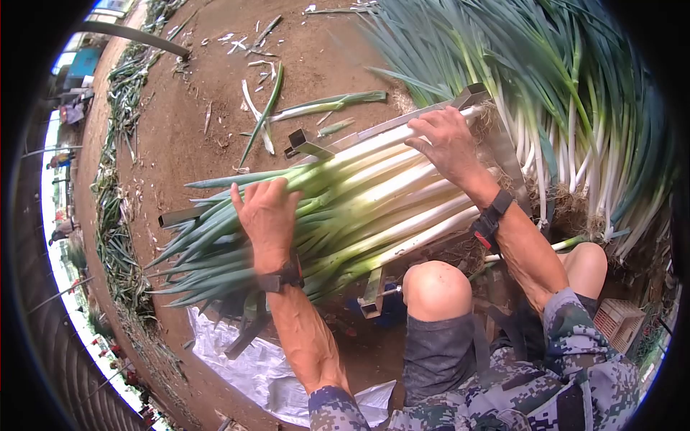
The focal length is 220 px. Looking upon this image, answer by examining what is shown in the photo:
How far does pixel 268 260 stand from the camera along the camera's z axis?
29.3cm

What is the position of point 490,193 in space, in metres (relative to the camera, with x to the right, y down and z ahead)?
(0.202, -0.052, 0.274)

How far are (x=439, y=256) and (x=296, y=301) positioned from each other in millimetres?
549

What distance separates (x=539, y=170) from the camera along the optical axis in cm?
44.4

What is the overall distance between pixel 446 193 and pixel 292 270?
0.36m

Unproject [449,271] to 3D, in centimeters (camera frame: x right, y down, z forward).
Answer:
(14.0, 6.1, 29.3)

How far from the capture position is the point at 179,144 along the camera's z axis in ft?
2.60

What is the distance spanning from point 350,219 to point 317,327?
210 mm

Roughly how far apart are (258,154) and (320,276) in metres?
0.58

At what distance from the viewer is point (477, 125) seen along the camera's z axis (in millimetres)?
366

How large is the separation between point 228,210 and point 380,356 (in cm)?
80.4

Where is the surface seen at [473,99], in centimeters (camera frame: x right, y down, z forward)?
(24.4, -26.1, 34.1)

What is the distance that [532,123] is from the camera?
41.3 centimetres

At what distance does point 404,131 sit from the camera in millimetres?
422

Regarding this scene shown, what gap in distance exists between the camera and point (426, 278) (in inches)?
11.74

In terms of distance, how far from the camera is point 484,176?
0.916 ft

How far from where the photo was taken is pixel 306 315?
29.4cm

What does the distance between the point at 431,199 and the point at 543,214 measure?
40.0 centimetres
